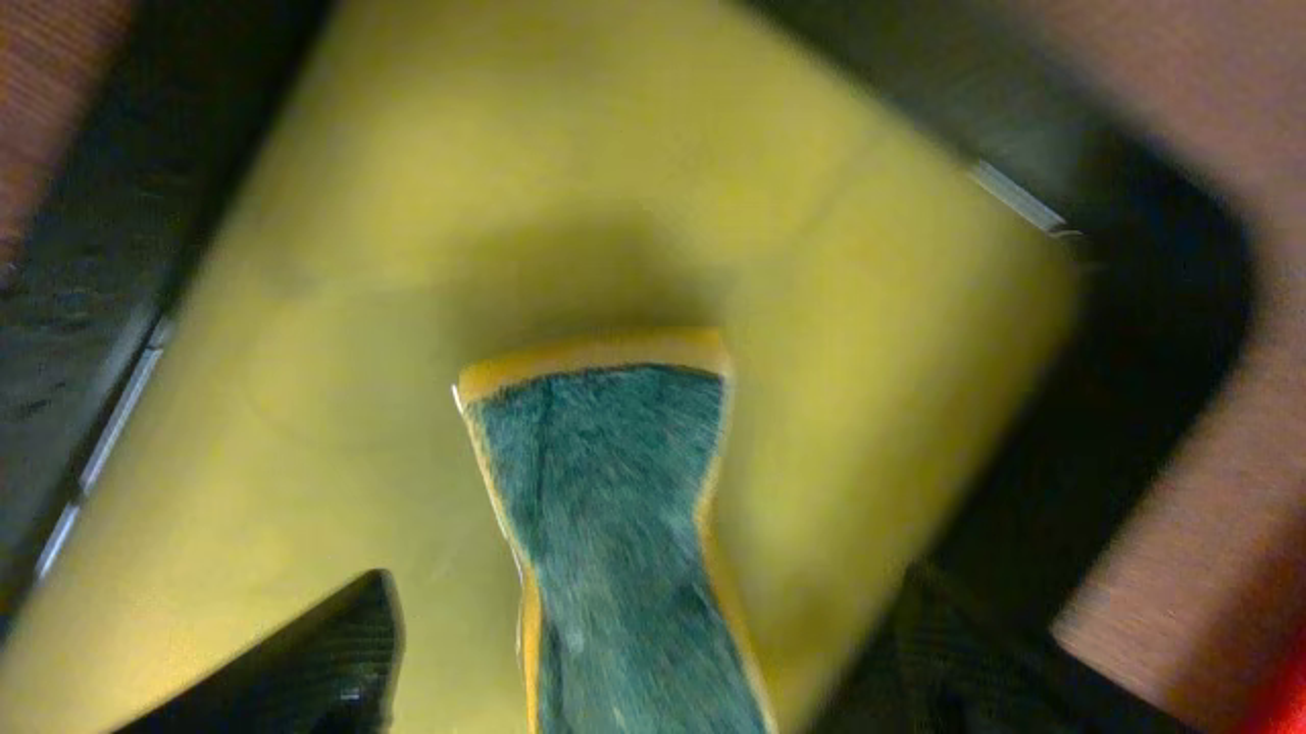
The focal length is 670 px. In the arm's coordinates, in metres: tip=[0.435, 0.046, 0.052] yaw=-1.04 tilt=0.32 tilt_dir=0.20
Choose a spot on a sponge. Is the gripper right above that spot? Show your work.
Sponge: at (592, 414)
Spot straight below the gripper: (632, 515)
Gap right in the image: about -0.008 m
Gap up in the image: about 0.021 m
Image right, in the arm's axes = (cos(yaw), sin(yaw)) = (cos(-1.04), sin(-1.04)) = (0.506, -0.862)
Image up, in the arm's axes = (-sin(yaw), cos(yaw)) = (0.862, 0.506)
Move = gap right * image right + gap up * image up = -0.008 * (0.506, -0.862) + 0.021 * (0.862, 0.506) = (0.014, 0.018) m
New position = tip + move = (0.435, 0.046) + (0.014, 0.018) = (0.449, 0.064) m
Distance to move = sqrt(0.014^2 + 0.018^2) = 0.023 m
Lined up (within 0.02 m)? 0.023 >= 0.02, so no
